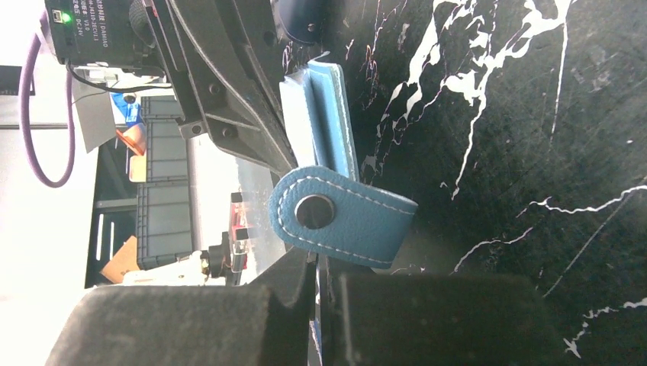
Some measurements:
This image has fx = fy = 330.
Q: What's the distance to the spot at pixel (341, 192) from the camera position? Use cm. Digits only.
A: 9.2
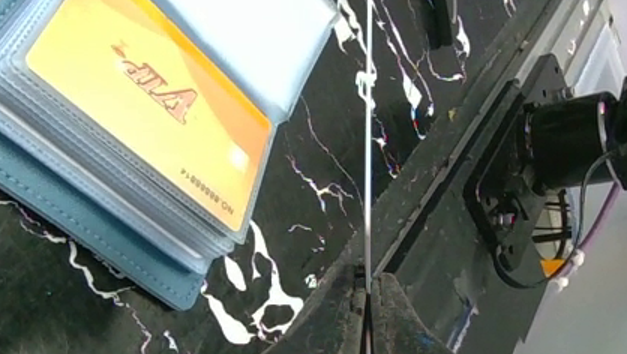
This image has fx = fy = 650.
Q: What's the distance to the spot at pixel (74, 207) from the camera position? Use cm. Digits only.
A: 20.1
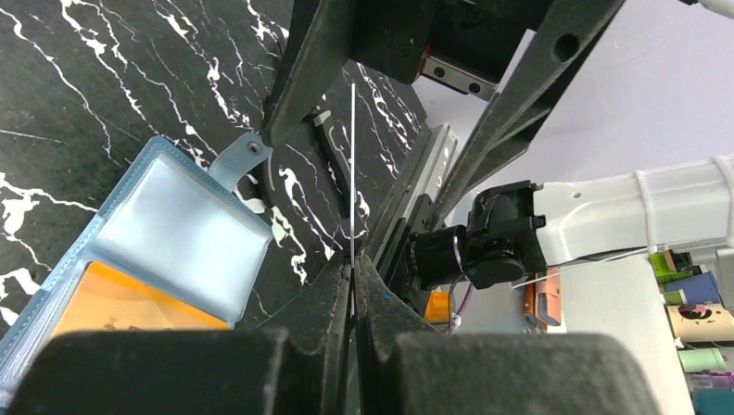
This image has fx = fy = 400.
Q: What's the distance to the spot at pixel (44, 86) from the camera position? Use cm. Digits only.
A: 20.3
